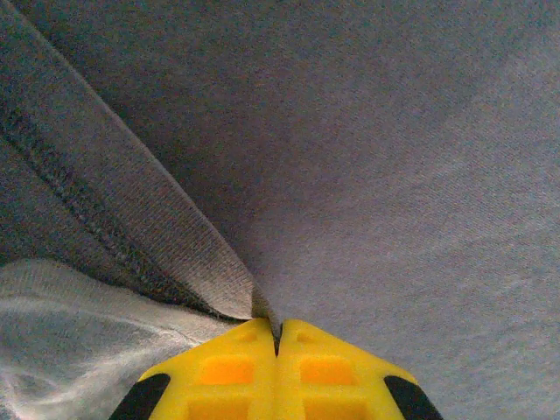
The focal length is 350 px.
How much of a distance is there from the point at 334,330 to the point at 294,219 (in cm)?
5.6

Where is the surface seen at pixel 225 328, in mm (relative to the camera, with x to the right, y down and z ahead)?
(-16, 38, 112)

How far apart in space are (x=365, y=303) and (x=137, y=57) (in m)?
0.119

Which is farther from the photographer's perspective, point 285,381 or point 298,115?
point 298,115

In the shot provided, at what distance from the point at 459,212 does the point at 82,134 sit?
0.433 feet

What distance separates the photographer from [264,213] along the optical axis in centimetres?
11.7

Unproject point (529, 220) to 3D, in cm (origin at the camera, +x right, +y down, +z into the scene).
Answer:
(10.6, 0.3, 14.1)

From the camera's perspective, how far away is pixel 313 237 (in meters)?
0.124

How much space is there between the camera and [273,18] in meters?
0.094

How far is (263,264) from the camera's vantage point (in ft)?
0.408

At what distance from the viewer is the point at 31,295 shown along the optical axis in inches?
3.96

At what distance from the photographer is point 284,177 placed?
0.371ft

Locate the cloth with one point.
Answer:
(262, 302)

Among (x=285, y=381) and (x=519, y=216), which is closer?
(x=285, y=381)

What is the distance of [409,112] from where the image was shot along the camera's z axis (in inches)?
4.44

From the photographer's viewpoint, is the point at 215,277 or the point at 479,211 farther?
the point at 479,211

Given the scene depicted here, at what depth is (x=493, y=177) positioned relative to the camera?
0.424ft

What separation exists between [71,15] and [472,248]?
15.8 cm
